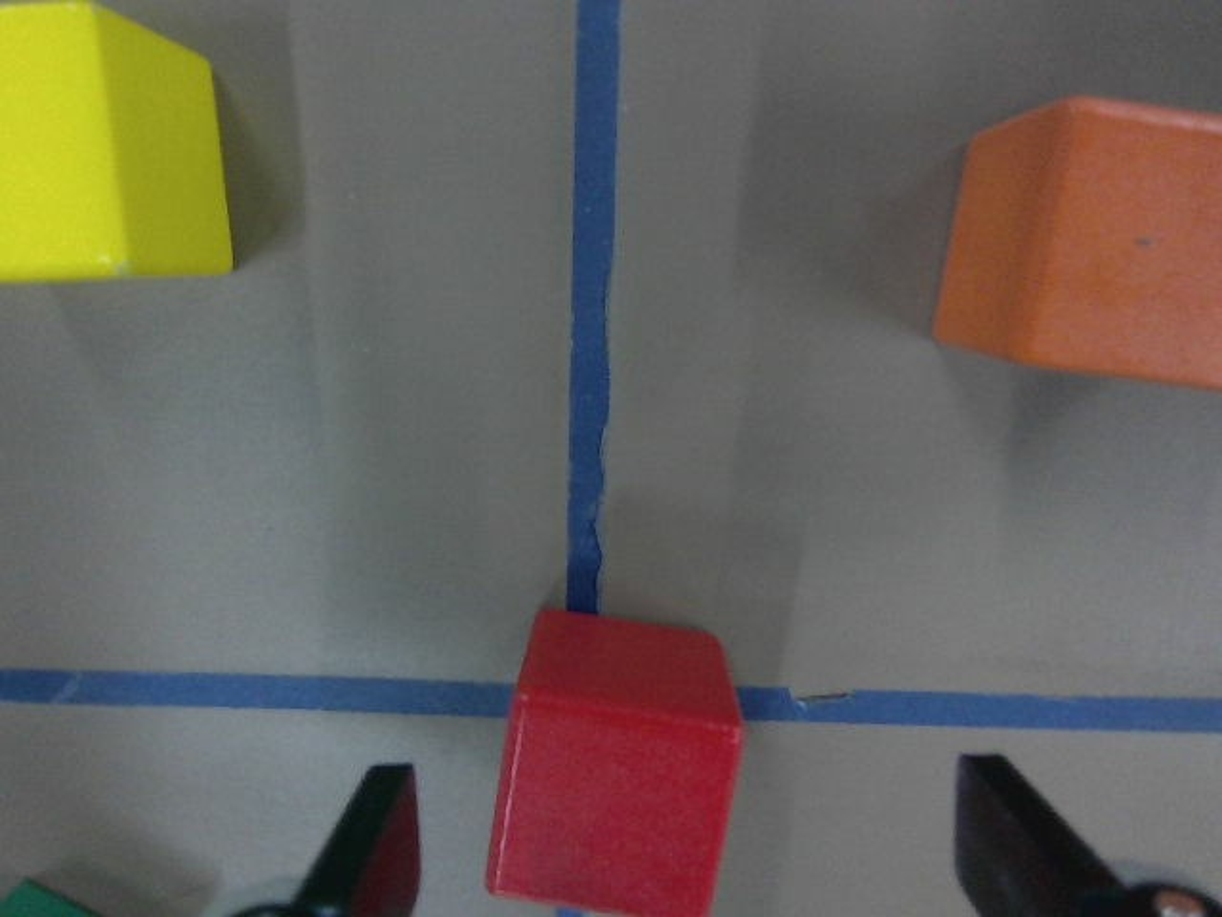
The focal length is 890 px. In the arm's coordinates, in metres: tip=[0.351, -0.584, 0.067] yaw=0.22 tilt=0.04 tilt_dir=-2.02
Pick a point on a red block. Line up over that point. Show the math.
Red block: at (625, 721)
Spot straight below the gripper: (674, 718)
Offset right in the image ≈ -0.010 m
Offset up in the image ≈ 0.000 m
Image right, in the arm's axes = (cos(yaw), sin(yaw)) = (cos(0.22), sin(0.22)) = (0.976, 0.218)
Image up, in the arm's axes = (-sin(yaw), cos(yaw)) = (-0.218, 0.976)
Move = offset right × image right + offset up × image up = -0.010 × (0.976, 0.218) + 0.000 × (-0.218, 0.976) = (-0.010, -0.002) m
New position = tip + move = (0.351, -0.584) + (-0.010, -0.002) = (0.341, -0.586) m
Length of the move = √((-0.010)² + (-0.002)²) = 0.010 m
Lined up already (within 0.02 m)? 0.010 < 0.02, so yes
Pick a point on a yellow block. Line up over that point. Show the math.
Yellow block: at (111, 176)
Spot straight below the gripper: (674, 718)
Offset right in the image ≈ -0.102 m
Offset up in the image ≈ 0.110 m
Image right, in the arm's axes = (cos(yaw), sin(yaw)) = (cos(0.22), sin(0.22)) = (0.976, 0.218)
Image up, in the arm's axes = (-sin(yaw), cos(yaw)) = (-0.218, 0.976)
Move = offset right × image right + offset up × image up = -0.102 × (0.976, 0.218) + 0.110 × (-0.218, 0.976) = (-0.124, 0.085) m
New position = tip + move = (0.351, -0.584) + (-0.124, 0.085) = (0.227, -0.499) m
Length of the move = √((-0.124)² + 0.085²) = 0.150 m
Lined up already (within 0.02 m)? 0.150 ≥ 0.02, so no
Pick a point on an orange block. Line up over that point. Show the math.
Orange block: at (1083, 262)
Spot straight below the gripper: (674, 718)
Offset right in the image ≈ 0.076 m
Offset up in the image ≈ 0.091 m
Image right, in the arm's axes = (cos(yaw), sin(yaw)) = (cos(0.22), sin(0.22)) = (0.976, 0.218)
Image up, in the arm's axes = (-sin(yaw), cos(yaw)) = (-0.218, 0.976)
Move = offset right × image right + offset up × image up = 0.076 × (0.976, 0.218) + 0.091 × (-0.218, 0.976) = (0.054, 0.105) m
New position = tip + move = (0.351, -0.584) + (0.054, 0.105) = (0.405, -0.479) m
Length of the move = √(0.054² + 0.105²) = 0.118 m
Lined up already (within 0.02 m)? 0.118 ≥ 0.02, so no
